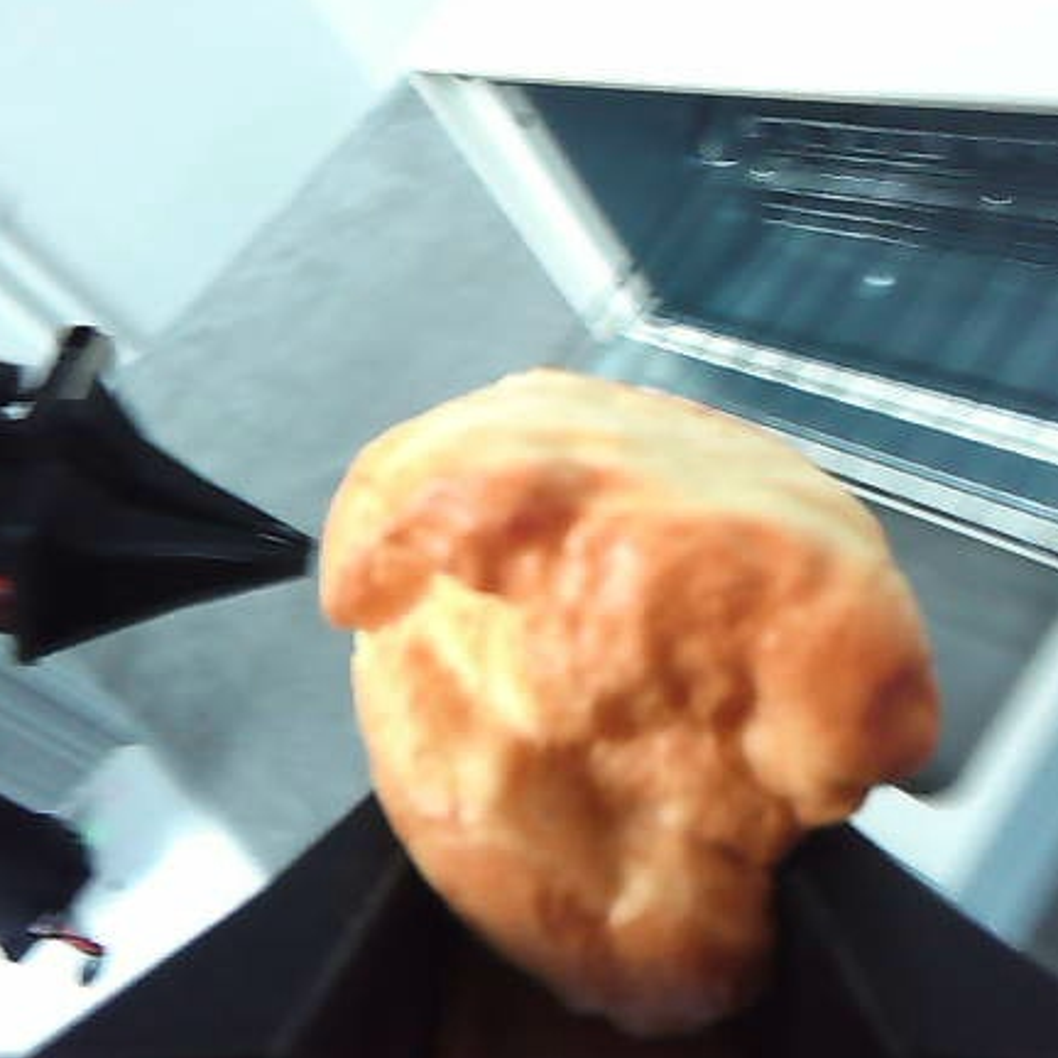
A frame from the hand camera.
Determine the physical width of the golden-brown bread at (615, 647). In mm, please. 47 millimetres
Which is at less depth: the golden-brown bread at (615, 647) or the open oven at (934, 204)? The golden-brown bread
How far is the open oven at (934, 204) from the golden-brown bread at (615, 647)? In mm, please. 447 millimetres
